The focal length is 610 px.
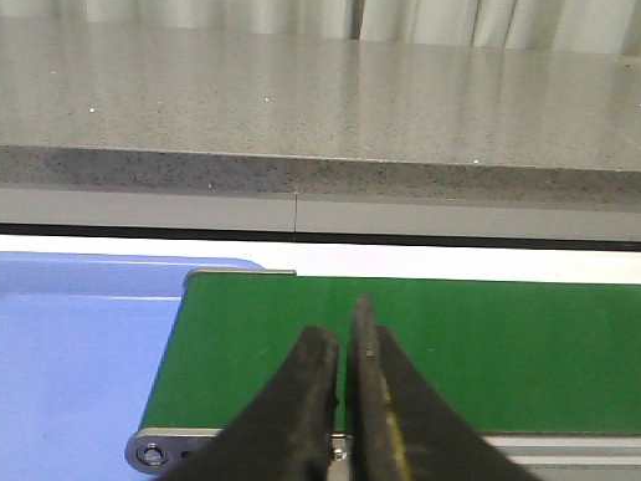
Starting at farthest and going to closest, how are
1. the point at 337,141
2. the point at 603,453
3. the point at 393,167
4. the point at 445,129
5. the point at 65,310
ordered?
the point at 445,129 → the point at 337,141 → the point at 393,167 → the point at 65,310 → the point at 603,453

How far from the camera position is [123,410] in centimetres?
41.2

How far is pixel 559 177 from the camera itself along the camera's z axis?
1.935ft

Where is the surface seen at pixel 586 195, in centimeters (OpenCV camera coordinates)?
(26.7, -4.5, 60.1)

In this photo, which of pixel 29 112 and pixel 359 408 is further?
pixel 29 112

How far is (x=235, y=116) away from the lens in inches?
27.02

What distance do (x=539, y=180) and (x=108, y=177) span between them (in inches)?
16.43

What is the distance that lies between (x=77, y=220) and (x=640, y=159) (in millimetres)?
573

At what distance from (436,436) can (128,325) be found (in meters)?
0.451

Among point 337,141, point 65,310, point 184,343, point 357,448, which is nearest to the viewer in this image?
point 357,448

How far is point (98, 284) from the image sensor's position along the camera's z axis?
1.707 feet

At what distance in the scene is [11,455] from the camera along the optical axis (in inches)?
14.84

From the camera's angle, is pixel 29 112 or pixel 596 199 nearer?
pixel 596 199

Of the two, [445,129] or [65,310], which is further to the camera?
[445,129]

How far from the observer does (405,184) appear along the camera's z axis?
0.596 m

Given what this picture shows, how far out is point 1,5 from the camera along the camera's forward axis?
1103mm

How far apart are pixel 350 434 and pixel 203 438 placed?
228mm

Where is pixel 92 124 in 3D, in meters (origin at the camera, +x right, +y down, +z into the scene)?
(-0.232, -0.118, 0.634)

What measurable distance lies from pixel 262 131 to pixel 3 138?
24.4cm

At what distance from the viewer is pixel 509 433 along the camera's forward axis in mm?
320

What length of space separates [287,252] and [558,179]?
27.7cm

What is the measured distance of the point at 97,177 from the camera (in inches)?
23.27

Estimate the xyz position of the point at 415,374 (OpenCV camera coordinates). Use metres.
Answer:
(0.014, 0.020, 0.092)
